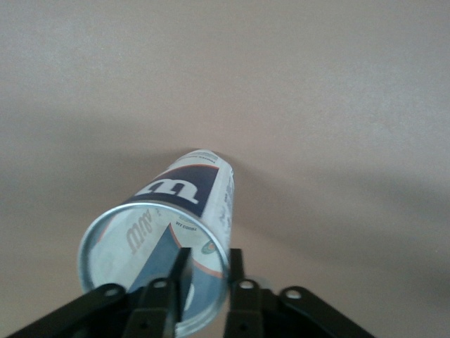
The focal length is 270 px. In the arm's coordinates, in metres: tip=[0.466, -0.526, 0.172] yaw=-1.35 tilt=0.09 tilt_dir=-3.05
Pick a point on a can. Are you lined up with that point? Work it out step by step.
Can: pixel (130, 246)
Spot straight below the gripper: (212, 259)
Error right in the picture ≈ -0.054 m
Error up in the picture ≈ 0.010 m
Picture right, in the arm's axes = (cos(yaw), sin(yaw)) = (cos(-1.35), sin(-1.35)) = (0.219, -0.976)
Picture up, in the arm's axes = (-sin(yaw), cos(yaw)) = (0.976, 0.219)
Move = error right * picture right + error up * picture up = -0.054 * (0.219, -0.976) + 0.010 * (0.976, 0.219) = (-0.002, 0.055) m
Target = tip + move = (0.466, -0.526) + (-0.002, 0.055) = (0.464, -0.471) m
Distance to move = sqrt((-0.002)^2 + 0.055^2) = 0.055 m
Lined up (within 0.02 m)? 0.055 >= 0.02, so no
